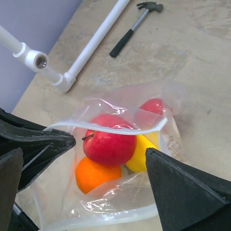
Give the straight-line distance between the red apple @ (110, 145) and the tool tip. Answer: 6 inches
